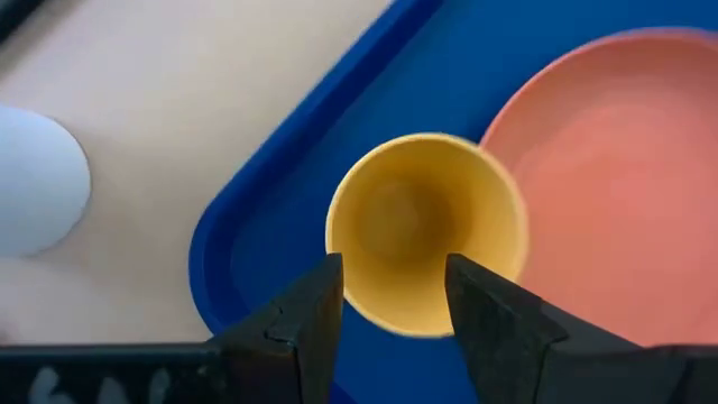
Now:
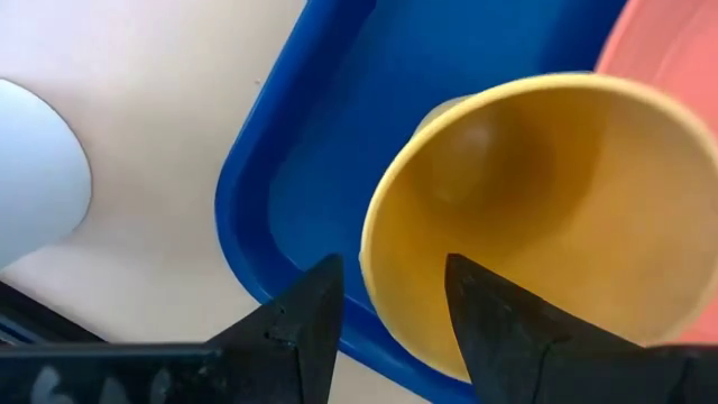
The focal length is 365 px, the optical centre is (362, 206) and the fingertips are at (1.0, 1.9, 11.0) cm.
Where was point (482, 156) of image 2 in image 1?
[403, 219]
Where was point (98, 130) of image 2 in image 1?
[110, 168]
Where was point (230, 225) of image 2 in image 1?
[205, 252]
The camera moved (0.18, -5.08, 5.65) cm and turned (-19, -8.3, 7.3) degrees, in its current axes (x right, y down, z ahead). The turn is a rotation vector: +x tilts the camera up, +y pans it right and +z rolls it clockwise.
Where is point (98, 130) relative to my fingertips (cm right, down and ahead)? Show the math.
In image 1: (110, 168)
Lens distortion: small
Without the rotation = (110, 168) rotated by (19, 8.3, -7.3) degrees = (156, 76)
Disparity in x = 156 - 98 = 58 px
Pixels from centre = 156 - 362 = -206 px
Depth = (focal length * move right - pixels from centre * move ahead) / disparity = (365 * 0.18 - (-206) * 5.65) / 58 = (65.7 - (-1163.9)) / 58 = 1229.6 / 58 = 21.2 cm
Right of the camera ≈ -15.5 cm
Down from the camera ≈ -4.5 cm
Offset = (right, down, depth) - fingertips = (-15.5, -4.5, 21.2) - (1.0, 1.9, 11.0) = (-16.5, -6.4, 10.2) cm
If I closed now, would that point be between the fingertips? no
